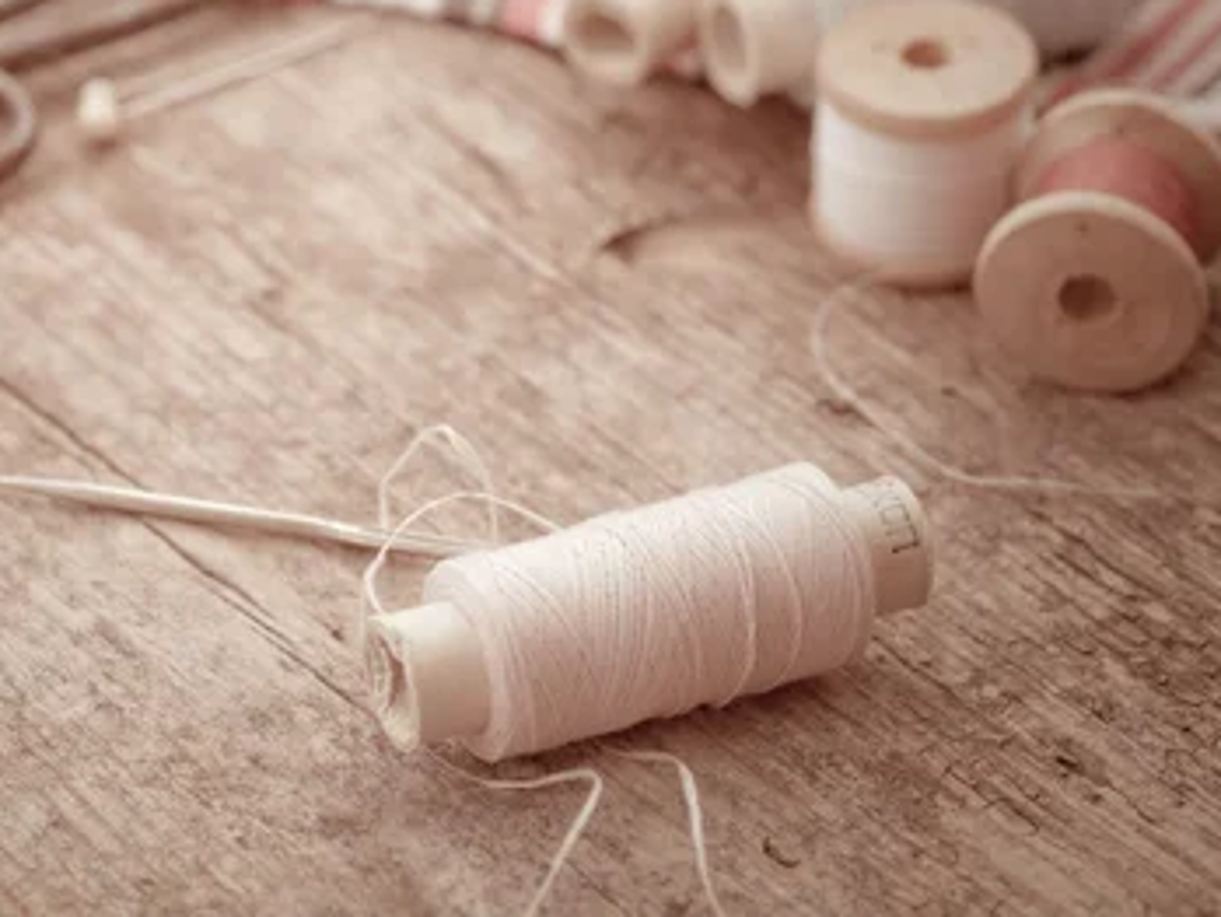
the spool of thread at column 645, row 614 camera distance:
0.43 metres
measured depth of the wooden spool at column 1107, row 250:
0.47 metres
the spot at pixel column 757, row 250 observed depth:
0.51 metres
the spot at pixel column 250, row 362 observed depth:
0.49 metres
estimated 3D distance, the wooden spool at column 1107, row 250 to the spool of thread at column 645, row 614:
0.09 metres
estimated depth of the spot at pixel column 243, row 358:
0.49 metres
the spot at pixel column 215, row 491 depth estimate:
0.47 metres
